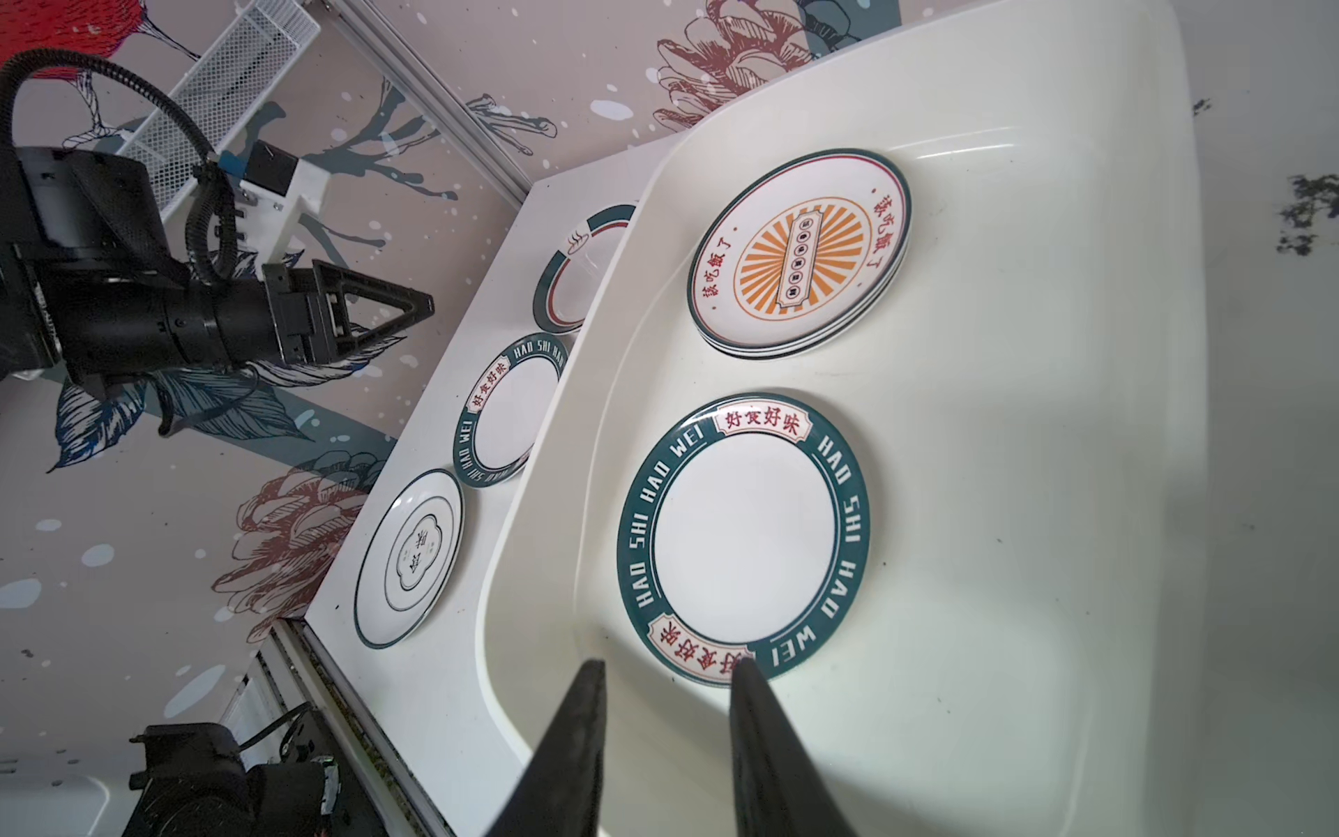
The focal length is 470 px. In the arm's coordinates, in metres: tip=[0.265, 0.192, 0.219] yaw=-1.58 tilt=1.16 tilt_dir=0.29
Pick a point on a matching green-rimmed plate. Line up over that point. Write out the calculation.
Matching green-rimmed plate: at (746, 507)
Where the gripper would land: (886, 723)
Offset right in the picture ≈ -0.057 m
Offset up in the picture ≈ 0.117 m
Picture right, in the arm's axes = (cos(yaw), sin(yaw)) = (cos(-1.58), sin(-1.58)) = (-0.009, -1.000)
Picture up, in the arm's axes = (-sin(yaw), cos(yaw)) = (1.000, -0.009)
Move = offset right * picture right + offset up * picture up = -0.057 * (-0.009, -1.000) + 0.117 * (1.000, -0.009) = (0.118, 0.056) m
New position = tip + move = (0.265, 0.192) + (0.118, 0.056) = (0.383, 0.248) m
Distance to move = sqrt(0.118^2 + 0.056^2) = 0.131 m
Lined up before the move (within 0.02 m)? 0.131 >= 0.02, so no
